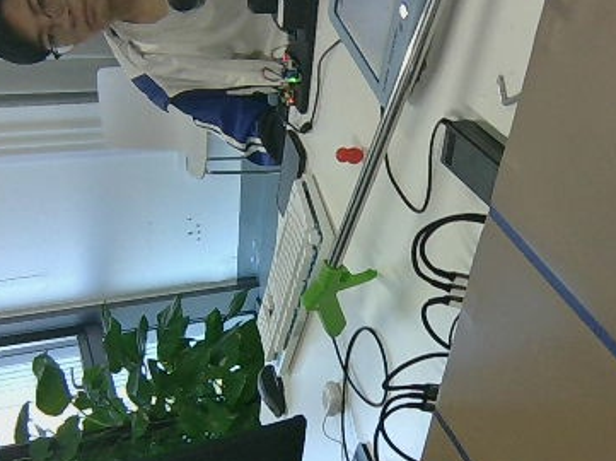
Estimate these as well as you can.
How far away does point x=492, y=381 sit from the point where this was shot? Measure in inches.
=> 26.6 in
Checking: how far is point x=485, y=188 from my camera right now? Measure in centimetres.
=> 73.5 cm
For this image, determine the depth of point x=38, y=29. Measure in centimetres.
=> 142.9 cm
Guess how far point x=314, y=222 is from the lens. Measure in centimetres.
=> 119.6 cm
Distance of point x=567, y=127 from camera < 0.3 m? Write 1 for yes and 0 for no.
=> 0
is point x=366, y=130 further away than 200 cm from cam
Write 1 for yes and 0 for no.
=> 0
